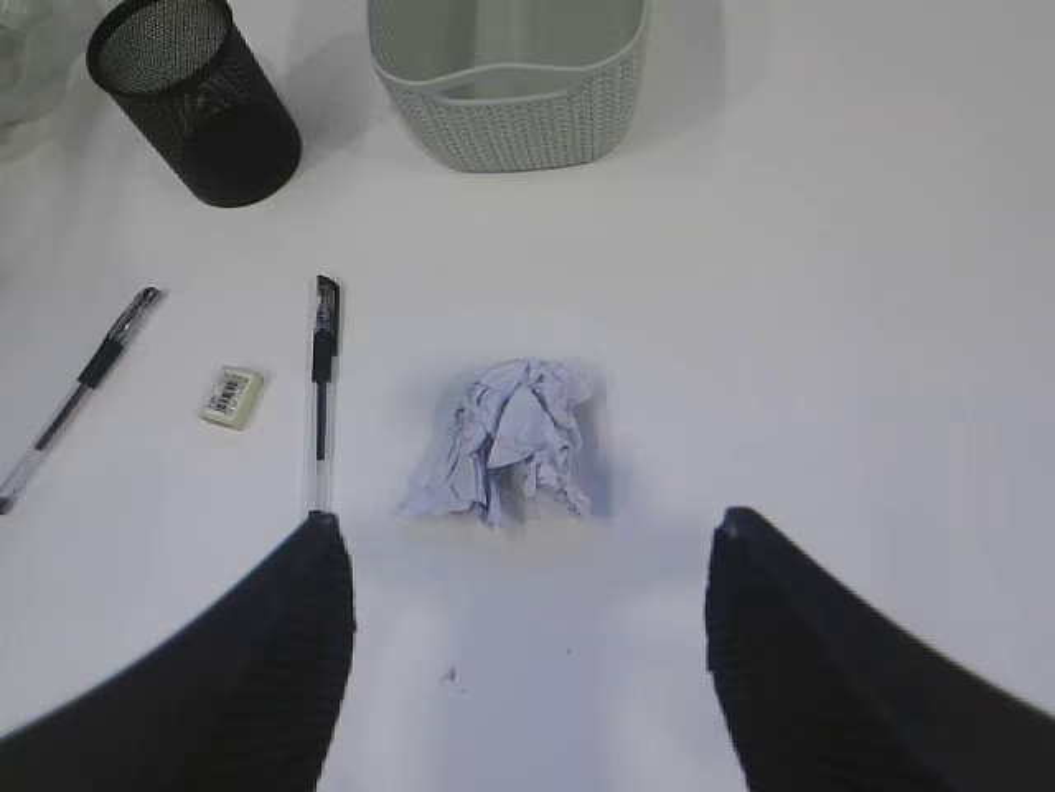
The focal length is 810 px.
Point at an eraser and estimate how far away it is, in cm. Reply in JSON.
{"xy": [233, 398], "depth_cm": 44.8}
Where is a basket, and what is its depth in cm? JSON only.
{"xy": [510, 83], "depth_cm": 41.1}
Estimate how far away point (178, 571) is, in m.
0.425
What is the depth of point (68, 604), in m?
0.427
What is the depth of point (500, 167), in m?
0.489
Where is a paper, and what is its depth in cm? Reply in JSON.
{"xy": [506, 438], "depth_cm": 38.6}
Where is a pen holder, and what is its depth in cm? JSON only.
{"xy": [196, 101], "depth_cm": 43.9}
